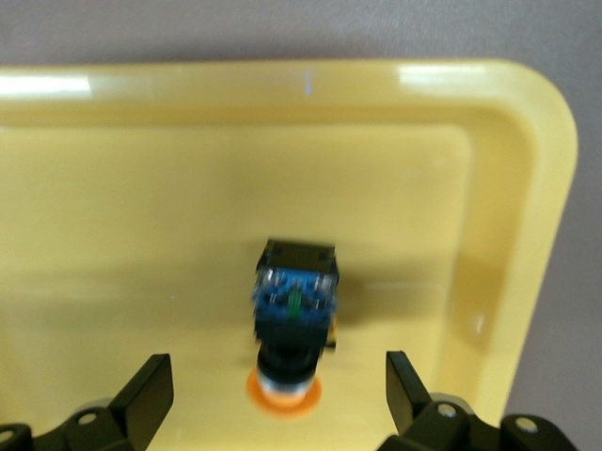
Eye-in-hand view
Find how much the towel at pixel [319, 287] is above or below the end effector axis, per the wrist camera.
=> no towel in this image
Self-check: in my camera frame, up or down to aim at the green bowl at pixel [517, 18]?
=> not found
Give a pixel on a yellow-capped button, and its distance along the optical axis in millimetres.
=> [293, 311], 155 millimeters
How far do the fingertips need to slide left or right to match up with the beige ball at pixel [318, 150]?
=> not in frame
